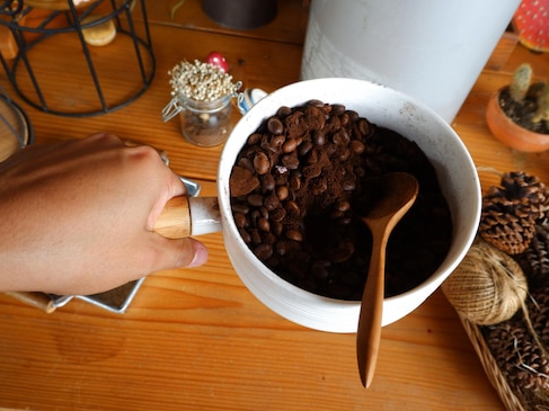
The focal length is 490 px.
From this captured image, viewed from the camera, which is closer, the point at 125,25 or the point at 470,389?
the point at 470,389

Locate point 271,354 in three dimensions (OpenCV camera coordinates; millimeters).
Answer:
(-3, 130, 432)

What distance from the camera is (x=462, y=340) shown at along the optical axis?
44 cm

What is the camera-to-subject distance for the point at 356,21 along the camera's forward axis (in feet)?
1.37

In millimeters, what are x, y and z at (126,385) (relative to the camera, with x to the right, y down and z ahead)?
(-123, 150, 414)

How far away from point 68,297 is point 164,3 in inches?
16.1

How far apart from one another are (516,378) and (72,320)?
37 centimetres

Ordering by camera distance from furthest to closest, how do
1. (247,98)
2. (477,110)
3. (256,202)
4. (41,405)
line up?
(477,110), (247,98), (41,405), (256,202)

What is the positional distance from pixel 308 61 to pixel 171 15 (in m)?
0.23

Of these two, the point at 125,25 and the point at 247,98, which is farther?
the point at 125,25

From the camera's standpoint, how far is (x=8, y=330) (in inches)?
17.0

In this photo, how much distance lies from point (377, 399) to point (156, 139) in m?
0.35

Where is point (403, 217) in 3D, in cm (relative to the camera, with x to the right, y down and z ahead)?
(9, 1, 34)

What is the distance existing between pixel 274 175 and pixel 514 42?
15.6 inches

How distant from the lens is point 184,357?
1.40 ft

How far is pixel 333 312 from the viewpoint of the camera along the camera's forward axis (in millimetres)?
273

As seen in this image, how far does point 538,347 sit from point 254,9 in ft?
1.58

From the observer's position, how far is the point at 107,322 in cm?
44

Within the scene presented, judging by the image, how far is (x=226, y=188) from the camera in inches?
12.4

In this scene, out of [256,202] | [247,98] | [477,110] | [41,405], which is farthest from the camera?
[477,110]

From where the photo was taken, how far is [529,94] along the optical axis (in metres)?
0.55

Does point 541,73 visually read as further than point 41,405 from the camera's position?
Yes

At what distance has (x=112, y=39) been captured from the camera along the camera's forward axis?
0.61 meters
